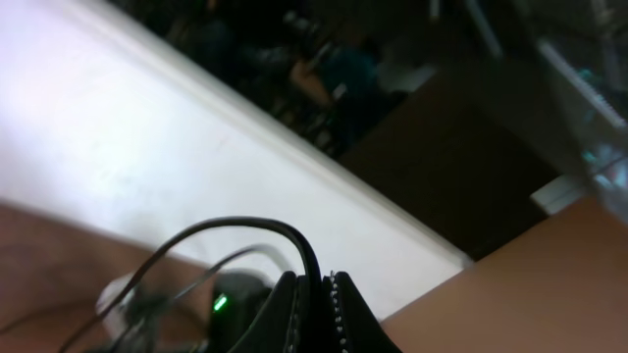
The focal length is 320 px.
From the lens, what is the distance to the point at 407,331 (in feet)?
3.532

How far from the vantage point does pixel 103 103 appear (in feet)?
1.535

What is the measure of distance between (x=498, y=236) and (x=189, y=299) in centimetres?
93.8

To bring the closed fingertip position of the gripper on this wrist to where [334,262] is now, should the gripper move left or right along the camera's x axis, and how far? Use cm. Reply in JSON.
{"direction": "right", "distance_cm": 4.9}

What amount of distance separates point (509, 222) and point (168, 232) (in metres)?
1.008

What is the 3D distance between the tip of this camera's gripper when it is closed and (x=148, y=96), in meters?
0.481

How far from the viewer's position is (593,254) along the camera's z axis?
0.828 meters

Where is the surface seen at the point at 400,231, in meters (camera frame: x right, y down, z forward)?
(0.223, 0.145, 0.844)

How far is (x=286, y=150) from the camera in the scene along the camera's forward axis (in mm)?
599

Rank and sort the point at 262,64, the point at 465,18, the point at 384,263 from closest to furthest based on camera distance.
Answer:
1. the point at 384,263
2. the point at 262,64
3. the point at 465,18

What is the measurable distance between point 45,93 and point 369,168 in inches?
44.86

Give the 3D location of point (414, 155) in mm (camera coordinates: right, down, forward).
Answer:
(403, -89, 1310)

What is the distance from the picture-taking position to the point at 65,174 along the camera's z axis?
1.733 feet

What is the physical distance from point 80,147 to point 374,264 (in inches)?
29.13

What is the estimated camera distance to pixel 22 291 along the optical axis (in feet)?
1.558

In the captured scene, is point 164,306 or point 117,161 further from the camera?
point 164,306

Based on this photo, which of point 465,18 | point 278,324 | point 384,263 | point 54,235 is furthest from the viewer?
point 465,18

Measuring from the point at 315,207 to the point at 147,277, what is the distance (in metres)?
0.367

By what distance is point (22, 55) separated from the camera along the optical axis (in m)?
0.408

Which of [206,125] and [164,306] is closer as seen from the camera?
[206,125]

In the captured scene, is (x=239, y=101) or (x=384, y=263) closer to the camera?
(x=239, y=101)

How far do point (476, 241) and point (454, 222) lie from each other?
9.5cm

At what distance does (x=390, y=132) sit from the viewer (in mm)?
1410

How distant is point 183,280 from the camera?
682 mm

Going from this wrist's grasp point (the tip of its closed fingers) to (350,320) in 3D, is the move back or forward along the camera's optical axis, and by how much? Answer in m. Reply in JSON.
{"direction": "back", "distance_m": 0.031}

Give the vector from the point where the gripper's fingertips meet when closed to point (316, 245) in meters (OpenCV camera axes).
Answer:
(0.001, 0.139, 0.706)

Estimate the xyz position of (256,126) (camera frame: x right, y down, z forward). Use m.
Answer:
(-0.104, -0.087, 0.556)
